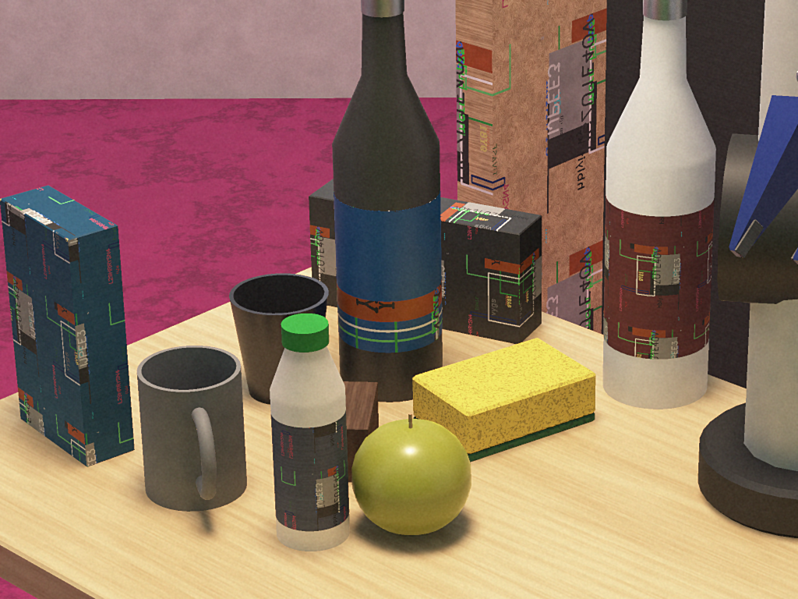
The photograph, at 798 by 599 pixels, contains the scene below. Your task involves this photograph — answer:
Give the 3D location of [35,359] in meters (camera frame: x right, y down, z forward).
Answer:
(-0.254, 0.042, 1.717)

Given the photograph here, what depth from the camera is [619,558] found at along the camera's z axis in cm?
157.4

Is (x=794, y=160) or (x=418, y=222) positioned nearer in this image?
(x=794, y=160)

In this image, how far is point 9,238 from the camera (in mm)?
1696

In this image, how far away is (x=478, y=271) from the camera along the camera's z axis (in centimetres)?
184.9

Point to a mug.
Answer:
(192, 427)

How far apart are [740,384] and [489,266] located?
470 mm

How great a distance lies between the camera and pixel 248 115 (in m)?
4.996

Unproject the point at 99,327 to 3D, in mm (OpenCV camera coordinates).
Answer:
(-203, 19, 1664)

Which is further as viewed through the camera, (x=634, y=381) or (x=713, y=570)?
(x=634, y=381)

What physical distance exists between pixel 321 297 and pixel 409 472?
249mm

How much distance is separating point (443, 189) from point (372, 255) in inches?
113.97

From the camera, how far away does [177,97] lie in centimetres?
509.3

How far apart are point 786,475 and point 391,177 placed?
1.123 feet

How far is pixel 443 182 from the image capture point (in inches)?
183.04

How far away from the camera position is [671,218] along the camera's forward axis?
5.568 ft

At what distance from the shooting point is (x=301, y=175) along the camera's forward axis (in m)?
4.695

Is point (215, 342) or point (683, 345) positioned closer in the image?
point (683, 345)
